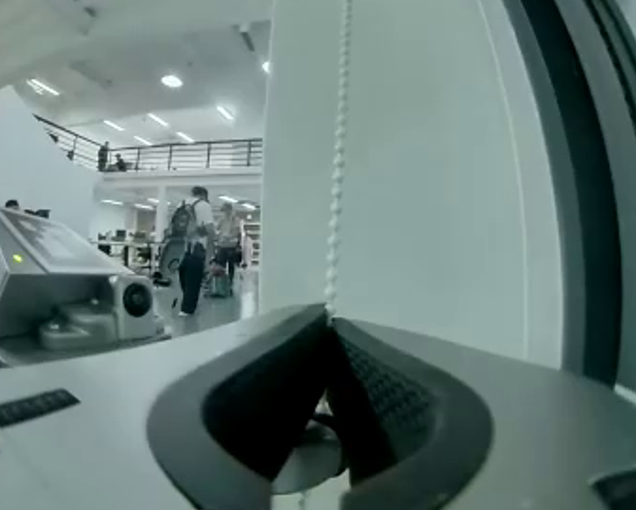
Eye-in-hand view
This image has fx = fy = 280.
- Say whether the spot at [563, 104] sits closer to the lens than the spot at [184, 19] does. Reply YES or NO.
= YES
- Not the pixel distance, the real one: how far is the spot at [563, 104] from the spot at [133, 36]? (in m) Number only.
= 2.32
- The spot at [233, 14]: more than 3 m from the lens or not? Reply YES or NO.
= NO
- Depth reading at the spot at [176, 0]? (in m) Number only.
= 1.22
